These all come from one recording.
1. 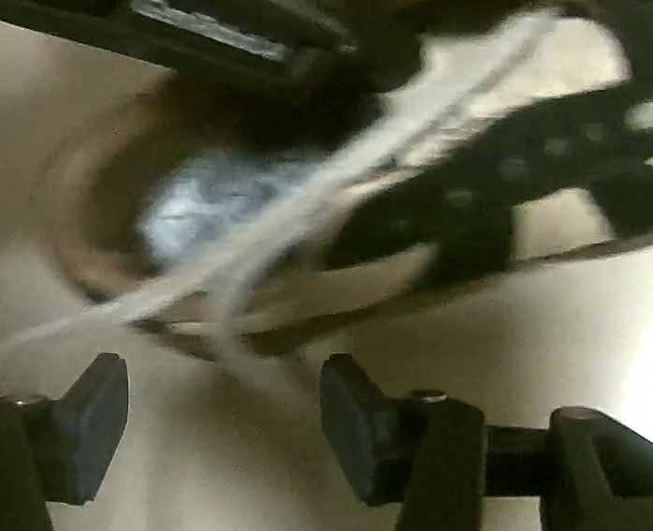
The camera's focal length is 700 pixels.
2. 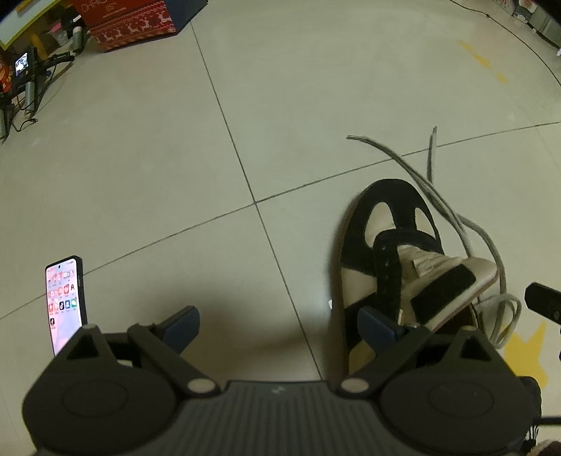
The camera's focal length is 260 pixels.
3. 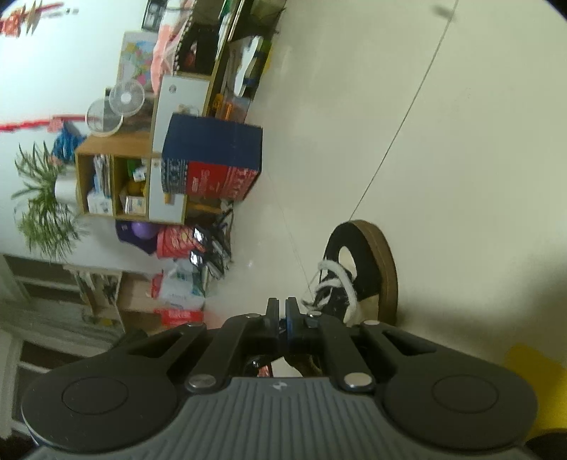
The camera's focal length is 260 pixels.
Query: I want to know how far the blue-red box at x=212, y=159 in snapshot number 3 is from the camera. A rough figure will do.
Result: 0.71 meters
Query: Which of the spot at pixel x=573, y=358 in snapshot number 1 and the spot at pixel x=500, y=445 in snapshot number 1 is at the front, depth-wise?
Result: The spot at pixel x=500, y=445 in snapshot number 1
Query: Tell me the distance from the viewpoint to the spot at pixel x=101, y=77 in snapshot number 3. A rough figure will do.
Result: 0.90 meters
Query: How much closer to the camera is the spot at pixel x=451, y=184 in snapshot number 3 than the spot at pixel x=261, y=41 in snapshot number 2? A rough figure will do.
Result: 0.15 meters
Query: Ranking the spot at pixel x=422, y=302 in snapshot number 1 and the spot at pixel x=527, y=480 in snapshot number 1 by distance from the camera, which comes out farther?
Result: The spot at pixel x=422, y=302 in snapshot number 1
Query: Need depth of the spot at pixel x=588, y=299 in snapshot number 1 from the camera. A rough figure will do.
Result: 0.20 meters
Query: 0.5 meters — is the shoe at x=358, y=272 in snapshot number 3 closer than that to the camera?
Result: Yes
